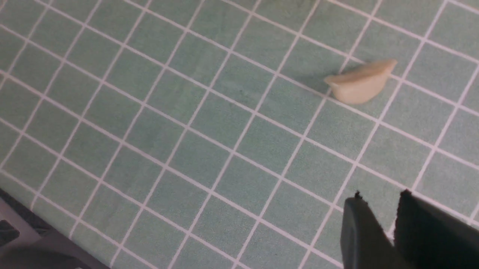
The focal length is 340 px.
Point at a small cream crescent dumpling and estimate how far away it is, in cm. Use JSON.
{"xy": [358, 85], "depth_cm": 26.8}
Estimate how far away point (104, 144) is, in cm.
32.1
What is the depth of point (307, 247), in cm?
28.3
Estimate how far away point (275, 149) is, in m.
0.296
